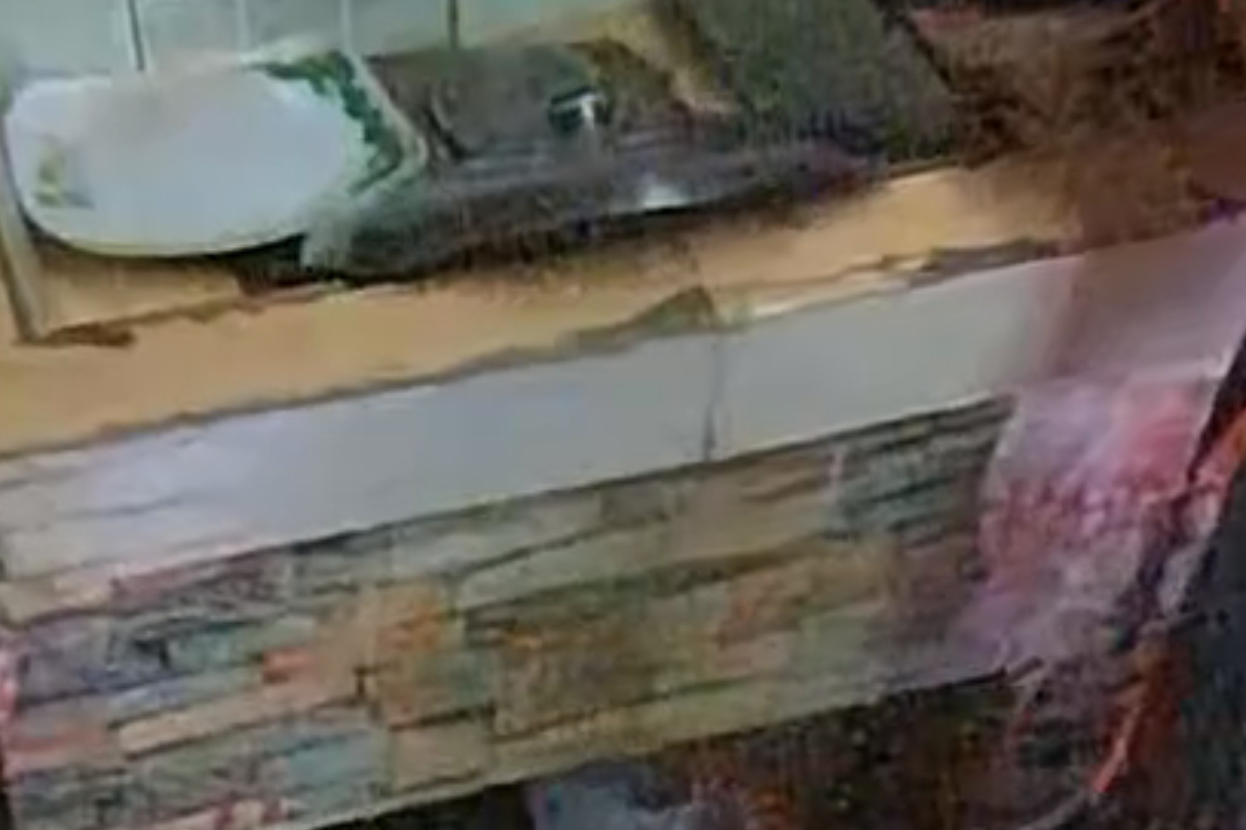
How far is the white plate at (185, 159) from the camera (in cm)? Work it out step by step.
Edges: (11, 191), (416, 135)
Real size ≈ 23.8 cm
Size in the image = √((416 - 11)² + (191 - 135)²) = 409 px
Focal length ≈ 2040 px
Distance from the camera = focal length · real size / size in the image = 2040 · 23.8 / 409 = 118.7 cm
